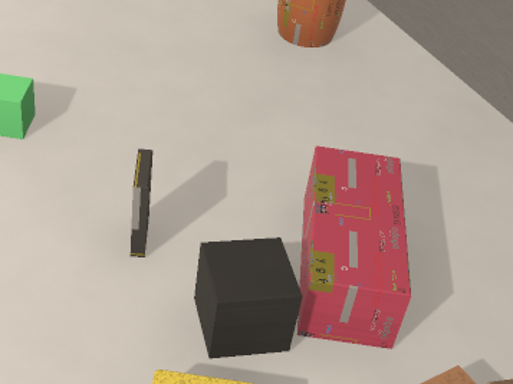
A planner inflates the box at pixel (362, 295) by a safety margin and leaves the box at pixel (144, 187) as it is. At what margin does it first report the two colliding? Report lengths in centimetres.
9.2
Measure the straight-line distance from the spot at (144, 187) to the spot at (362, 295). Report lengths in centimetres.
13.1
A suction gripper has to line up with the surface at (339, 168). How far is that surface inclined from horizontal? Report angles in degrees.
0
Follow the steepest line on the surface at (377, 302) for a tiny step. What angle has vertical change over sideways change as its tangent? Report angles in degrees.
90
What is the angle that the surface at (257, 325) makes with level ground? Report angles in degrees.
90
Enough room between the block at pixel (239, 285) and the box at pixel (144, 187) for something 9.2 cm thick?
no
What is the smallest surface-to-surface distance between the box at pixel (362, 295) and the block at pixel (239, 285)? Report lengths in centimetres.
0.7
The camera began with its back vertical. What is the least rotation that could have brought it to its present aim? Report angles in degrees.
38
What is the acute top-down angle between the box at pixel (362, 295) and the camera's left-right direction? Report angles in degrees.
86
